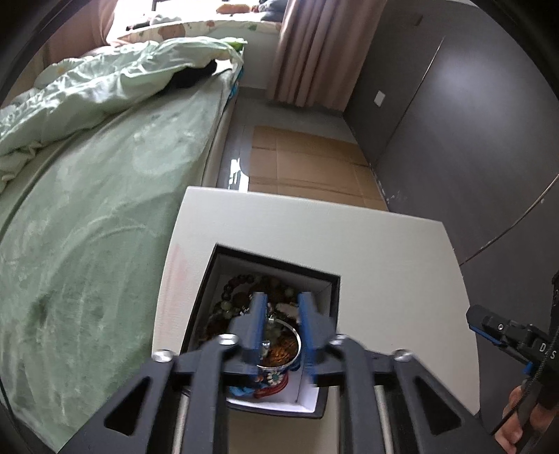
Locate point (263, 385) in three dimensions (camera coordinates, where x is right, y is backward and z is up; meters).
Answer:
(-0.013, -0.139, -0.110)

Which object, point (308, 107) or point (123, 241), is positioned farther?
point (308, 107)

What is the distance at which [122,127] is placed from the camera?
0.992ft

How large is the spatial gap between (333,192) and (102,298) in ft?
3.08

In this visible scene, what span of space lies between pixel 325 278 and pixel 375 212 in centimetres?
18.2

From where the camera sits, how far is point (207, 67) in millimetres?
449

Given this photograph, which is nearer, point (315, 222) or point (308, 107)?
point (315, 222)

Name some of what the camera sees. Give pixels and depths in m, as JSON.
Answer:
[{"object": "white rectangular table", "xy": [384, 251], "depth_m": 0.263}]

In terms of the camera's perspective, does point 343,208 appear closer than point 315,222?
No

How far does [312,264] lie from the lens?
0.23m

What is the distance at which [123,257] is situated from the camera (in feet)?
0.62

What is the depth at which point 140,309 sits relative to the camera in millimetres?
173

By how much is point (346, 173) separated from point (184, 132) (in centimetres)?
89.7

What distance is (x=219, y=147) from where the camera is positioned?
0.65m

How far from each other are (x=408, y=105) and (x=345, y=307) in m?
1.05

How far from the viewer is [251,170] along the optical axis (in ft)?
3.03

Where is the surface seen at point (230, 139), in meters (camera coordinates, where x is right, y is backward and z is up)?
(-0.268, -1.025, 0.548)

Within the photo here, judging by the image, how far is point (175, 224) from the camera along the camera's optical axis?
8.77 inches
